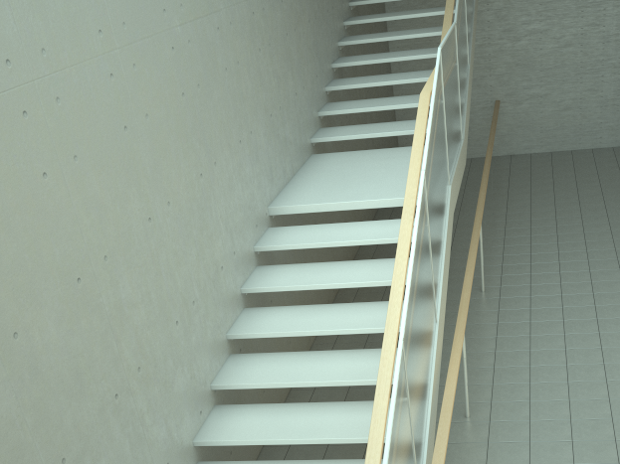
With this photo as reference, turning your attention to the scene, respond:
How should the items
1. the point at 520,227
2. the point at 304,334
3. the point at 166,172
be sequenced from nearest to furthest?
the point at 166,172 < the point at 304,334 < the point at 520,227

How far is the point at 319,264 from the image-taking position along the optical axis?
22.8 ft

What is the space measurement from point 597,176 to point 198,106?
816 centimetres

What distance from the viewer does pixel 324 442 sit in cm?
526

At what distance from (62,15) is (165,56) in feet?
3.98

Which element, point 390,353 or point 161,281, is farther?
point 161,281

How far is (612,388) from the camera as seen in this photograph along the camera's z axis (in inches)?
270

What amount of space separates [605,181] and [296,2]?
5674 millimetres

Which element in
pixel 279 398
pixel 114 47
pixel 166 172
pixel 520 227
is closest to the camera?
pixel 114 47

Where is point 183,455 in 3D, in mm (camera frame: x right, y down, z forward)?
(-820, 1397, 5321)

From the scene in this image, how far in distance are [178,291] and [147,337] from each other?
57 cm

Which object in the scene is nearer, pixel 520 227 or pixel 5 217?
pixel 5 217

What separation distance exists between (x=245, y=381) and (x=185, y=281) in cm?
78

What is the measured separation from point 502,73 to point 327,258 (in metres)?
6.13

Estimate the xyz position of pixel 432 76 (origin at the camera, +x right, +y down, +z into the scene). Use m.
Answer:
(1.03, -1.24, 7.62)

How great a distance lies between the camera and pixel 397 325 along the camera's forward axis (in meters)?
4.86

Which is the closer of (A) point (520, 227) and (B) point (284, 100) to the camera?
(B) point (284, 100)

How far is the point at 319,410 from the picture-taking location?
5617 millimetres

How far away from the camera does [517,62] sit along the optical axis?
1414 centimetres

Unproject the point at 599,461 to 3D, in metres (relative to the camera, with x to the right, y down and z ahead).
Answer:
(2.12, 1.62, 5.88)

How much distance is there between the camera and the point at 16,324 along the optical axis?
3.85 metres

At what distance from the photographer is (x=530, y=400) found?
6.87 metres

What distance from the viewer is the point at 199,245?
236 inches
